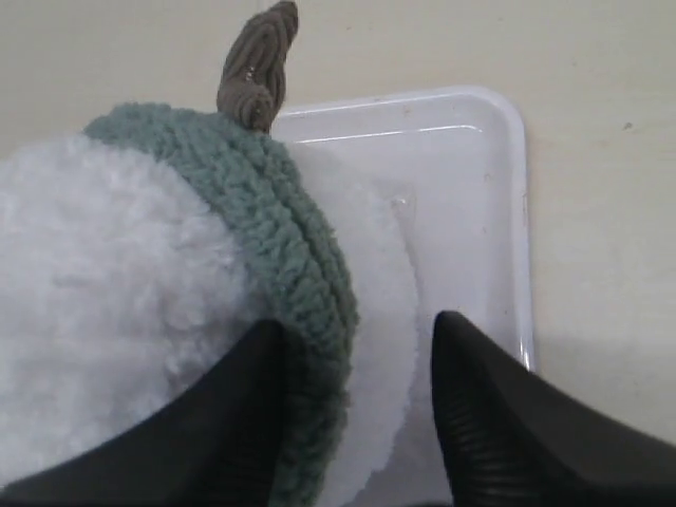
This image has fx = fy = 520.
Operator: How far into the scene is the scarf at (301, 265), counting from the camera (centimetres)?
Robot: 11.9 centimetres, roughly.
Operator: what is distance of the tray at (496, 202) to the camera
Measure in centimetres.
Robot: Depth: 25.6 centimetres.
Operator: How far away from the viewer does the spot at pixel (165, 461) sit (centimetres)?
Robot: 6.2 centimetres.
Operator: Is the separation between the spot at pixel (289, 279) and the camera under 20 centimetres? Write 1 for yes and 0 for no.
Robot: 1
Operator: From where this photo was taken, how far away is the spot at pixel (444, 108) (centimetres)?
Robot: Looks like 27.6 centimetres.
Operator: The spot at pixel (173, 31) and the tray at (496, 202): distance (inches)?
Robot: About 9.8 inches.
